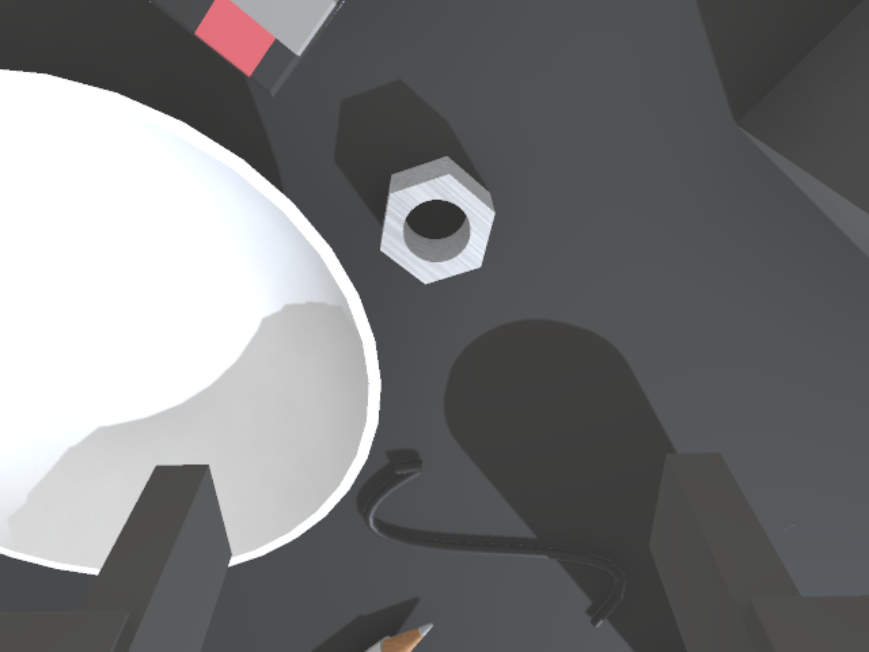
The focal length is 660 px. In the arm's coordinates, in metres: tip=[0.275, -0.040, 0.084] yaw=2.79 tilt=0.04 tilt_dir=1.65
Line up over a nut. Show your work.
Nut: at (447, 249)
Where the gripper would land: (430, 277)
Gap right in the image ≈ 0.004 m
Gap up in the image ≈ 0.011 m
Image right, in the arm's axes = (cos(yaw), sin(yaw)) = (cos(2.79), sin(2.79)) = (-0.939, 0.344)
Image up, in the arm's axes = (-sin(yaw), cos(yaw)) = (-0.344, -0.939)
Move = gap right × image right + gap up × image up = 0.004 × (-0.939, 0.344) + 0.011 × (-0.344, -0.939) = (-0.008, -0.009) m
Target = tip + move = (0.275, -0.040) + (-0.008, -0.009) = (0.267, -0.049) m
Distance to move = √((-0.008)² + (-0.009)²) = 0.012 m
Lined up already (within 0.02 m)? 0.012 < 0.02, so yes
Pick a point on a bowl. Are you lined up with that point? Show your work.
Bowl: at (163, 332)
Where the gripper would land: (430, 277)
Gap right in the image ≈ -0.076 m
Gap up in the image ≈ -0.012 m
Image right, in the arm's axes = (cos(yaw), sin(yaw)) = (cos(2.79), sin(2.79)) = (-0.939, 0.344)
Image up, in the arm's axes = (-sin(yaw), cos(yaw)) = (-0.344, -0.939)
Move = gap right × image right + gap up × image up = -0.076 × (-0.939, 0.344) + (-0.012) × (-0.344, -0.939) = (0.075, -0.015) m
Target = tip + move = (0.275, -0.040) + (0.075, -0.015) = (0.350, -0.055) m
Distance to move = √(0.075² + (-0.015)²) = 0.076 m
Lined up (within 0.02 m)? 0.076 ≥ 0.02, so no
